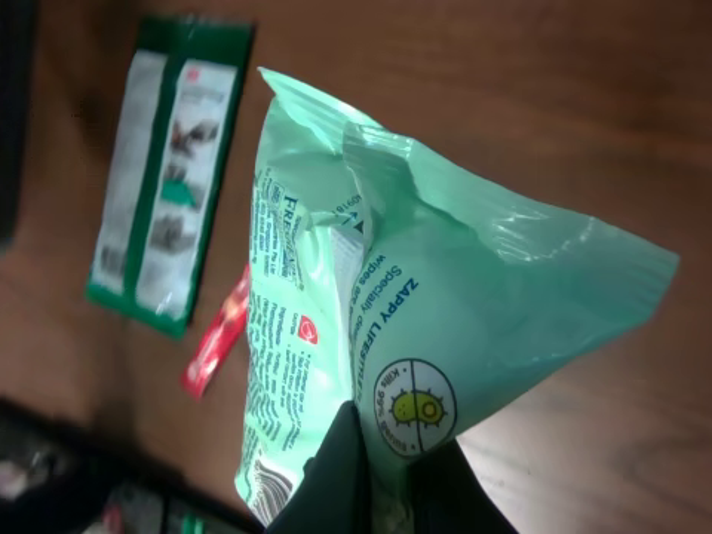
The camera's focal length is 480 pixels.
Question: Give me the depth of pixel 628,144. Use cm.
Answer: It's about 32.1 centimetres away.

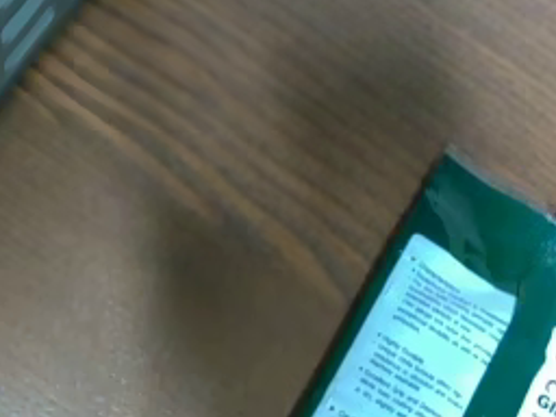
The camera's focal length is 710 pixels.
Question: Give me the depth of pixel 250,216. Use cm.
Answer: It's about 28.8 centimetres away.

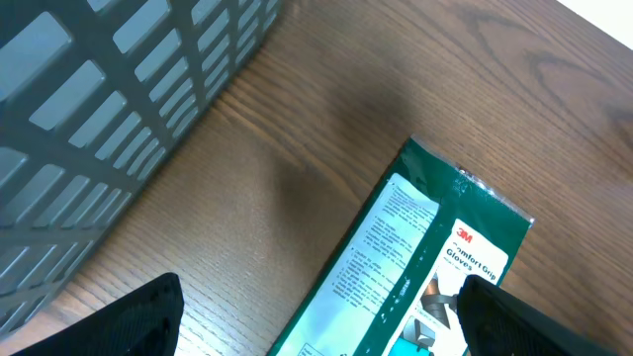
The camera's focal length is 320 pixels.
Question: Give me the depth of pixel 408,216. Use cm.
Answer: It's about 27.9 centimetres away.

